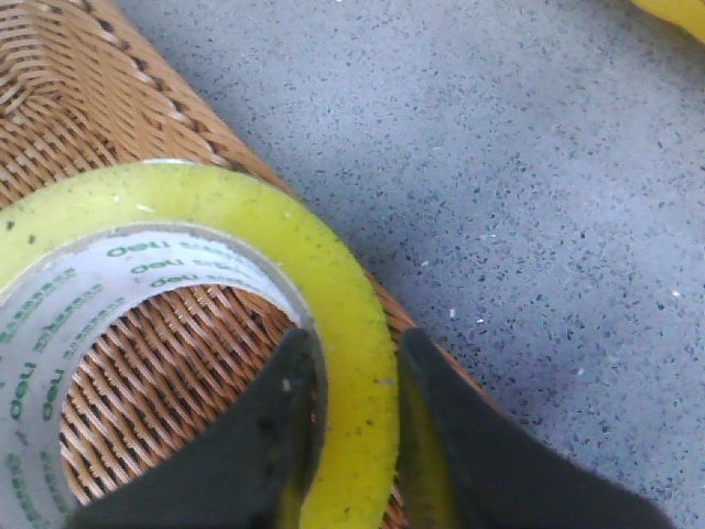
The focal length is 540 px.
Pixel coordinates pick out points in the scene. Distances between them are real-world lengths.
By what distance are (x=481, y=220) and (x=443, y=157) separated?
35 millimetres

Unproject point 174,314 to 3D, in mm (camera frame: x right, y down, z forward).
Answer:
(-74, 30, 226)

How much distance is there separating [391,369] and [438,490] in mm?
37

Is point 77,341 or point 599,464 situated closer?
point 77,341

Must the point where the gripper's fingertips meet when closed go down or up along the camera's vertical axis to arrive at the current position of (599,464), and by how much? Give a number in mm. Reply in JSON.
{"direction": "down", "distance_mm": 50}

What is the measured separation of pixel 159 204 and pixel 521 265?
161 millimetres

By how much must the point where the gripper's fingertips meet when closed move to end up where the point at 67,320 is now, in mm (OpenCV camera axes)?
(-71, -14, 20)

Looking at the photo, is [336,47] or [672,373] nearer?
[672,373]

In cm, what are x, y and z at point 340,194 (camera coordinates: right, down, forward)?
(-0.6, -2.2, 24.6)

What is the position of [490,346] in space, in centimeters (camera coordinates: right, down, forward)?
(5.6, 4.2, 22.2)

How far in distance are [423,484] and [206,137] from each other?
0.457 feet

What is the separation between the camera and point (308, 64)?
0.267 m

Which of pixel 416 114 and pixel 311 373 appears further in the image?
pixel 416 114

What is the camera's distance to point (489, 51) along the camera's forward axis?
261 millimetres

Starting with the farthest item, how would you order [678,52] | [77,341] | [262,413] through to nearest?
1. [678,52]
2. [77,341]
3. [262,413]

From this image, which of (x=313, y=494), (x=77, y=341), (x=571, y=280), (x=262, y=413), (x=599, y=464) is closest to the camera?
(x=262, y=413)

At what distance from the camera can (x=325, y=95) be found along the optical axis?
10.29 inches

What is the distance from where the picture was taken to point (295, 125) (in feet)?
0.847

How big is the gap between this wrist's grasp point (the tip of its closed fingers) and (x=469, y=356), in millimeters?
116

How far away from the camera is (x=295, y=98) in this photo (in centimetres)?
26.2

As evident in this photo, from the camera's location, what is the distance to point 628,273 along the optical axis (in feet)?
0.741

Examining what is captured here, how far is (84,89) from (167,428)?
0.148 m

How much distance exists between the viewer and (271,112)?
0.261 m

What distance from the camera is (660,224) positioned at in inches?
9.07

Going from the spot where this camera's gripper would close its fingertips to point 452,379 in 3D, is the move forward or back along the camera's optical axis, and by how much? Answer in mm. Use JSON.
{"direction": "back", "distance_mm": 25}

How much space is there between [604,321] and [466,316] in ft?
0.179

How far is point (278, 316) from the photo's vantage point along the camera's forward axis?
220 mm
